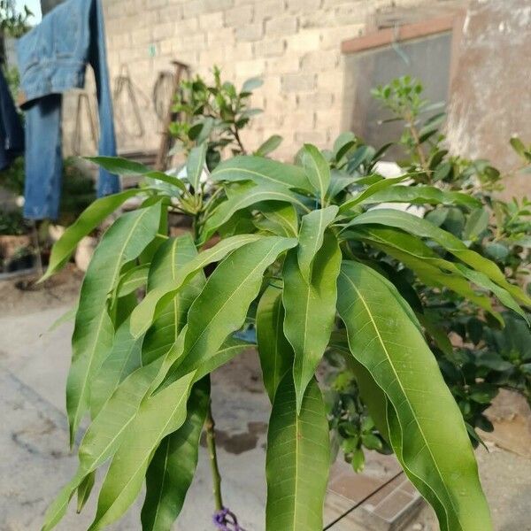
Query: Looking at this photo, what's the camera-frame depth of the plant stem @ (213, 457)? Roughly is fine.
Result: 85 cm
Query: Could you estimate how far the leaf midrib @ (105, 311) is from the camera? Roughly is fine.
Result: 80 cm
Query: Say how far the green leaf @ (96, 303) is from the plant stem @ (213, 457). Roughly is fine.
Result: 20 cm
